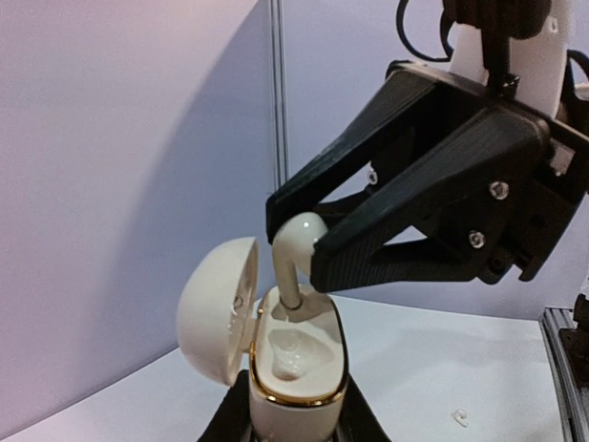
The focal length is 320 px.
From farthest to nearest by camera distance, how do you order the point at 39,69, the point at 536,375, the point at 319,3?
the point at 319,3 > the point at 536,375 > the point at 39,69

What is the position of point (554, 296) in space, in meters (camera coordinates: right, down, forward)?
(0.647, 0.191, 0.617)

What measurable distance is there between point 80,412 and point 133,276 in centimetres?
26.2

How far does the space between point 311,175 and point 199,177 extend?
61.6cm

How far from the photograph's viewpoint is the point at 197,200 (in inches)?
26.04

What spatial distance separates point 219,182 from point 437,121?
2.138 ft

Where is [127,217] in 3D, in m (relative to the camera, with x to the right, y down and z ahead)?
(-0.289, -0.006, 0.512)

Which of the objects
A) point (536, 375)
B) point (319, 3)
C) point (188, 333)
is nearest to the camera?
point (188, 333)

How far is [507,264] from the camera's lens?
0.343ft

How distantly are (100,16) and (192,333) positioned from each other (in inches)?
22.80

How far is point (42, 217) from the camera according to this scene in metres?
0.374

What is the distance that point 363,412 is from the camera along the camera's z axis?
69 millimetres

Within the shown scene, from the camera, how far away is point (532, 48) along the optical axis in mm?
81

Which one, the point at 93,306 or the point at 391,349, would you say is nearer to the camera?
the point at 93,306

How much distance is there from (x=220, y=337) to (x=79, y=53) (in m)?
0.537

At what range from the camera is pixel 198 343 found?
0.070 metres

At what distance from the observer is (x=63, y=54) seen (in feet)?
1.193

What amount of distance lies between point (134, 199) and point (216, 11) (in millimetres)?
480

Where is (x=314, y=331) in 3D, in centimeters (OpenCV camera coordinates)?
(0.5, 2.7, 7.7)

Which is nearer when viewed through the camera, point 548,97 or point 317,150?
point 548,97

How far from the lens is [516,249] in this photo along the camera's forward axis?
4.06 inches

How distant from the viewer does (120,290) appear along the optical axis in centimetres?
50.4

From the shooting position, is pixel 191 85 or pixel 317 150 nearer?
pixel 191 85
